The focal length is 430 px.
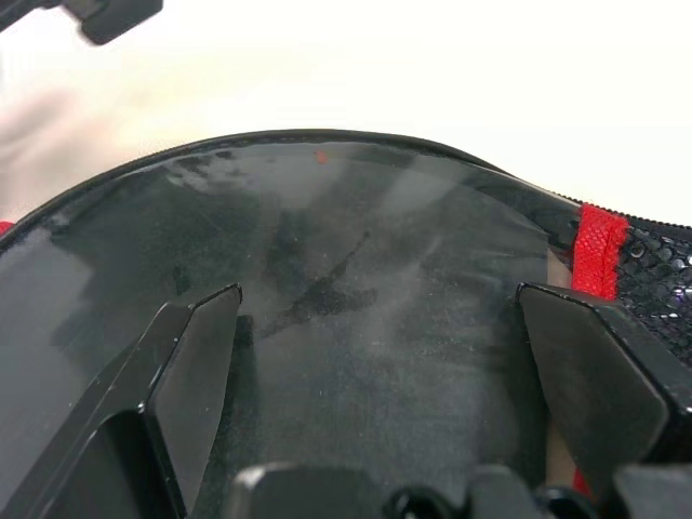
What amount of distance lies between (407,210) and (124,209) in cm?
8.6

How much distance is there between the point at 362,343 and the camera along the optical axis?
103 millimetres

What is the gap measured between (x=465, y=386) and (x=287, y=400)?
40 mm

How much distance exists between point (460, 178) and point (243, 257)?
0.219ft

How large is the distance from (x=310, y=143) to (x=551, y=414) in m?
0.104

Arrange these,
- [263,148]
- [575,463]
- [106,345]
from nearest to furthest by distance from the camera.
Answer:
[575,463] < [106,345] < [263,148]

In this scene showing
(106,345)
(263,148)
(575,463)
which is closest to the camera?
(575,463)

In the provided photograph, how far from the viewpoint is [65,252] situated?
12.2cm

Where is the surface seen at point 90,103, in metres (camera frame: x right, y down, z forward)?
(-0.116, -0.072, 0.191)

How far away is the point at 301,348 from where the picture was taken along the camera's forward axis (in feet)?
0.337

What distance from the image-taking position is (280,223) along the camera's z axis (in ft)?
0.411

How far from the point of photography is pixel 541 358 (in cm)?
9.1

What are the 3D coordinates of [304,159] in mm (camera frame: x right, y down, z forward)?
(-13, -33, 138)

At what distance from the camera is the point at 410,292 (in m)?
0.110

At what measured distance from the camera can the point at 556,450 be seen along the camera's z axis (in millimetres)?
86

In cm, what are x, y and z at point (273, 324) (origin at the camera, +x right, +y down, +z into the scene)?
(-1.8, 1.6, 10.7)

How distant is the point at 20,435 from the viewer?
95 mm

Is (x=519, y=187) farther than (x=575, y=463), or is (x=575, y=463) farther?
(x=519, y=187)

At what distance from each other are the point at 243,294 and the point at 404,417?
2.02 inches

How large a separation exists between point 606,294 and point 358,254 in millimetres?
62

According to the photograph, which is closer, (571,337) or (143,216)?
(571,337)

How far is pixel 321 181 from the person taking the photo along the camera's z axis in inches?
5.24
